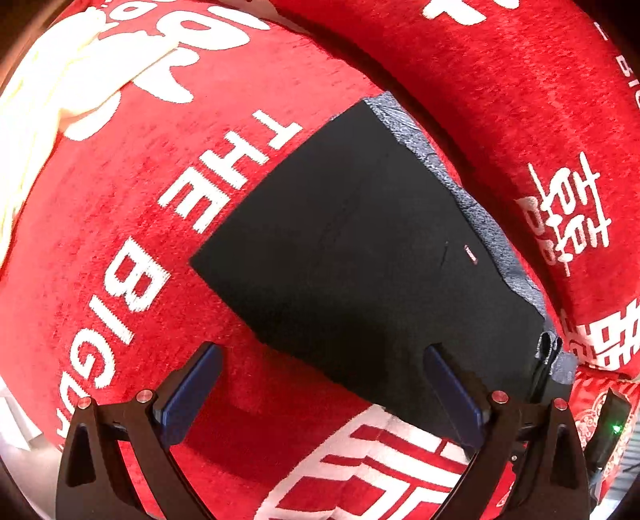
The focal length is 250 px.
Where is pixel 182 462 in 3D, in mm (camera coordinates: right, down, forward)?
(-88, 121, 103)

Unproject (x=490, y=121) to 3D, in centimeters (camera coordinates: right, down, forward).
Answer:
(16.3, -14.5, 16.5)

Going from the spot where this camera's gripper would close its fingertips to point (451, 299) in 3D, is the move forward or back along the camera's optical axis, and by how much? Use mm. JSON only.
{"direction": "forward", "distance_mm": 52}

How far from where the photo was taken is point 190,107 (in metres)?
0.131

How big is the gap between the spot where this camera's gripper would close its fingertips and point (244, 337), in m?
0.043

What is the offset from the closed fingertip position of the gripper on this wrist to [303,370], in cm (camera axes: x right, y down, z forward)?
(-1.0, 2.5, 1.0)

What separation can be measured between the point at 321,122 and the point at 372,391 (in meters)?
0.200

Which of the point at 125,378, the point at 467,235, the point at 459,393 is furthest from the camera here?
the point at 467,235

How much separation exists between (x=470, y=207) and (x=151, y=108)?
26.4 cm

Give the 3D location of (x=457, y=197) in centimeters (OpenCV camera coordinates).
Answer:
(11.1, -6.0, 17.5)

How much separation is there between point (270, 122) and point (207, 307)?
0.434 ft

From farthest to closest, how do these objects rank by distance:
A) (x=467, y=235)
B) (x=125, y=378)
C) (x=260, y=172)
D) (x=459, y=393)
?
(x=467, y=235)
(x=260, y=172)
(x=125, y=378)
(x=459, y=393)

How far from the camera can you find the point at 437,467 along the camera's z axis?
0.541 ft

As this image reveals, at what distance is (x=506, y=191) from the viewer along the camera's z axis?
215 millimetres

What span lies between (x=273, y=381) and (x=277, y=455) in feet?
0.182

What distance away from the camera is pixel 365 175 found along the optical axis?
15.2 centimetres

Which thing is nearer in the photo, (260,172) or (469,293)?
(260,172)

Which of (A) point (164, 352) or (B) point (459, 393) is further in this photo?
(A) point (164, 352)

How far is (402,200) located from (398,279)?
0.056 meters

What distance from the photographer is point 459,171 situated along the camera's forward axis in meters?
0.239

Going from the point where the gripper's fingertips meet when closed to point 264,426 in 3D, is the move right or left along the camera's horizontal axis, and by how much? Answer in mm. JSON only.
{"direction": "left", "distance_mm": 35}

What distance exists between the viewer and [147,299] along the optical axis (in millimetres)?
113

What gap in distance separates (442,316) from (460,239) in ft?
0.221

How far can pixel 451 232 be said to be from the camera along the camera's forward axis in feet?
0.598

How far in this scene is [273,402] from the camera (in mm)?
133

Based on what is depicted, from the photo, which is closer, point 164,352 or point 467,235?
point 164,352

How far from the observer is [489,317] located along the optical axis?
0.202 m
